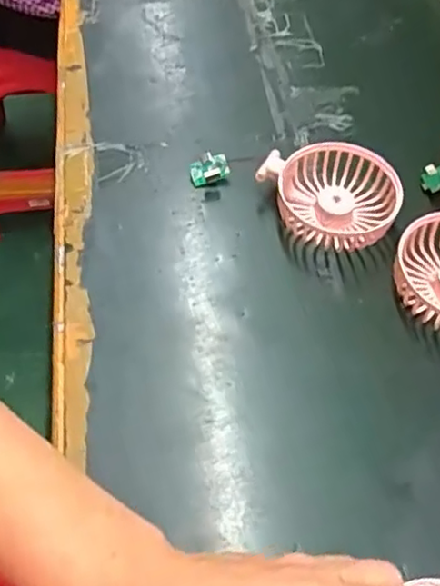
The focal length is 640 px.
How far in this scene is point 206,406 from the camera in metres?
0.409

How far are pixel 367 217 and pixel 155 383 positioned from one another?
200 mm

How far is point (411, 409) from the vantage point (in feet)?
1.353

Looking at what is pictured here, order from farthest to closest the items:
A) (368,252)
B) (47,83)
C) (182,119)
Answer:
(47,83)
(182,119)
(368,252)

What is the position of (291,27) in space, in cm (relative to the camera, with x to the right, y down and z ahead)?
(7.2, -26.5, 61.8)

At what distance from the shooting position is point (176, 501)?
384mm

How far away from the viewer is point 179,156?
52.1 centimetres

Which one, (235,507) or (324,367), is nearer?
(235,507)

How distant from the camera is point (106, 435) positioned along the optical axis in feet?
1.309

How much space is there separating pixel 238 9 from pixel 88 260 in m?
0.332

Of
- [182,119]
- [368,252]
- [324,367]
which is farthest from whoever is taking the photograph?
[182,119]

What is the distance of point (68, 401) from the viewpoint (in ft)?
1.327

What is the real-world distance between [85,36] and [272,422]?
41.8 cm

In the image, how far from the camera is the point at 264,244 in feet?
1.584

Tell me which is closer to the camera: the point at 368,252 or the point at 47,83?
the point at 368,252

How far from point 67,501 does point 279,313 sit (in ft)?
0.645

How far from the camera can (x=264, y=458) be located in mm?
394

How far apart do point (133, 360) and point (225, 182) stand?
0.560 ft

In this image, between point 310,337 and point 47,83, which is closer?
point 310,337

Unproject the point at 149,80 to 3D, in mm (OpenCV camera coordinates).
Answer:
(-65, -198, 576)

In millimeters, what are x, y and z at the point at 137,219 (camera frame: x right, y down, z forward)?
(-63, -56, 481)

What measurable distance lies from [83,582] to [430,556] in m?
0.190

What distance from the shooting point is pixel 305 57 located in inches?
23.18
